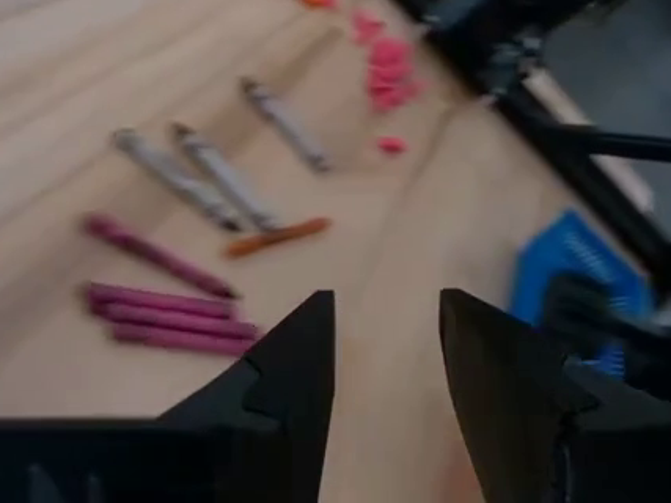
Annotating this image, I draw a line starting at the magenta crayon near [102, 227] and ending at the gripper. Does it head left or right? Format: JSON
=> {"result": "right"}
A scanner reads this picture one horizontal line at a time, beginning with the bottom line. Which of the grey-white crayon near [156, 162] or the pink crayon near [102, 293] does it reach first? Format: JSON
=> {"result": "the pink crayon"}
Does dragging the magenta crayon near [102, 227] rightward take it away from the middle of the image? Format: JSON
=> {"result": "no"}
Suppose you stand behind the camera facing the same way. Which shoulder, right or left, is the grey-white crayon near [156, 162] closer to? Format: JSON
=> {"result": "left"}
